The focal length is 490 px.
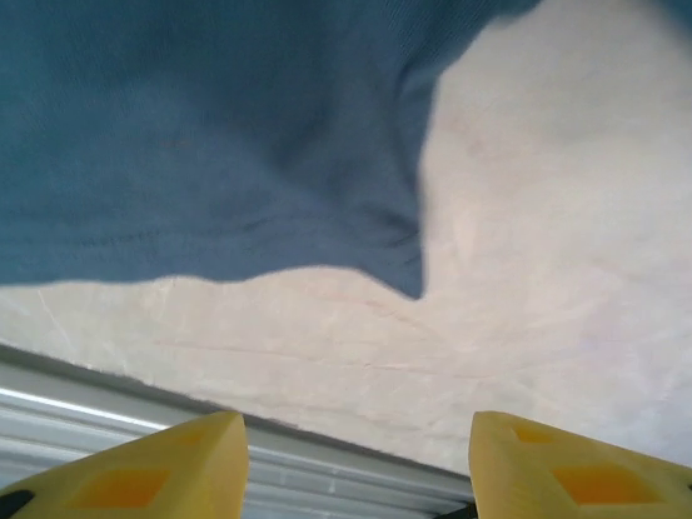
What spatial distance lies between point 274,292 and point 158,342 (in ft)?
0.162

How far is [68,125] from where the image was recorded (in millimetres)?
106

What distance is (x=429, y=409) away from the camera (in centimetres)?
23.9

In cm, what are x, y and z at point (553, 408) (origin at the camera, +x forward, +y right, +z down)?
(25.4, 10.8, 7.7)

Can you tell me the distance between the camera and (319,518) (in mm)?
371

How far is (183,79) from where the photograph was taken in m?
0.101

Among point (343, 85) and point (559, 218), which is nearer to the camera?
point (343, 85)

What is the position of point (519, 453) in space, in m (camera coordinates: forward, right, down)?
(0.071, 0.025, 0.028)

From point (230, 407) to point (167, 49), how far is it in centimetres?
16.2

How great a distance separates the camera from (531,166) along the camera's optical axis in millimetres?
128

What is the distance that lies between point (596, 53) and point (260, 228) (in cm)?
9.2

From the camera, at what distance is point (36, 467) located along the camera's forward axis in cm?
24.9

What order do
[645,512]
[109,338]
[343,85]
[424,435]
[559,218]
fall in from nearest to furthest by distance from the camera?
1. [645,512]
2. [343,85]
3. [559,218]
4. [109,338]
5. [424,435]

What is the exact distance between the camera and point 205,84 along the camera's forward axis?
10.2 centimetres

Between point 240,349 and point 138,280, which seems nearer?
point 138,280

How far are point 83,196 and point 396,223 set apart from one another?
8.1cm

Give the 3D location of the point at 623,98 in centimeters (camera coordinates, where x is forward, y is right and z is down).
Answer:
(11.5, 6.6, -3.9)

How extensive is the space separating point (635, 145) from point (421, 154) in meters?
0.057

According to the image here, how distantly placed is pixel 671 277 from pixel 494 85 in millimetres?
114

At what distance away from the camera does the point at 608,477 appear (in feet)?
0.230

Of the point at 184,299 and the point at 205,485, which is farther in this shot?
the point at 184,299

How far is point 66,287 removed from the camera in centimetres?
14.8

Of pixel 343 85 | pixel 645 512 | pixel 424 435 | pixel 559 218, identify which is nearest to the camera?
pixel 645 512
